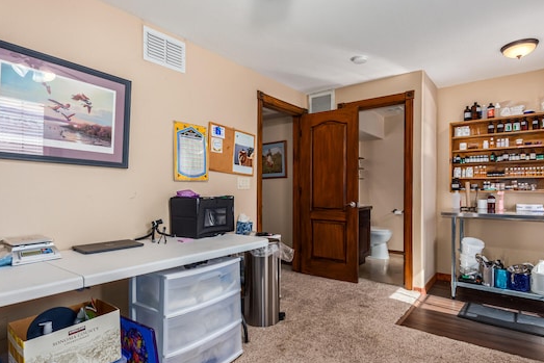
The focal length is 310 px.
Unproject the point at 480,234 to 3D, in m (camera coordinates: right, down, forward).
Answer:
(2.44, 0.62, 3.46)

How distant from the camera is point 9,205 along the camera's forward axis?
1841 millimetres

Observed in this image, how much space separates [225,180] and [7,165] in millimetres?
1586

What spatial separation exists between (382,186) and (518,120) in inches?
96.6

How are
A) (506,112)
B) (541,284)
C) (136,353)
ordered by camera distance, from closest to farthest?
(136,353)
(541,284)
(506,112)

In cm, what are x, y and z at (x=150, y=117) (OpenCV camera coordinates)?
(-94, -50, 249)

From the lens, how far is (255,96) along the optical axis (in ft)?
11.2

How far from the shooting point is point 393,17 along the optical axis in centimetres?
227

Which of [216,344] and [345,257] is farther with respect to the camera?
[345,257]

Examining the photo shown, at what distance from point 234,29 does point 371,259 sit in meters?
3.88

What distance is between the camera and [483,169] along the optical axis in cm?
340

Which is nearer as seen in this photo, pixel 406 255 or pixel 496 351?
pixel 496 351

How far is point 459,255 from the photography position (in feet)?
11.5

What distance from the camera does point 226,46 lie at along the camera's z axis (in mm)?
2846

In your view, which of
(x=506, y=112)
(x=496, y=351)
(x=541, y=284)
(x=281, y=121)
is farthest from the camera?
(x=281, y=121)

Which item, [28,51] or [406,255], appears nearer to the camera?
[28,51]

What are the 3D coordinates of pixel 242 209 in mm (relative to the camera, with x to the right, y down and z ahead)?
(-293, 291, 3229)

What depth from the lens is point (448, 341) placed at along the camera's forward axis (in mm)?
2187

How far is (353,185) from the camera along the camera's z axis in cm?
364

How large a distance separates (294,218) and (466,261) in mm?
2049

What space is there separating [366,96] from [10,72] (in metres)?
3.18

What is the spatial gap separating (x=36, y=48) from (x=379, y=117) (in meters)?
4.71

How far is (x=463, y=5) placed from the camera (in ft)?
6.83
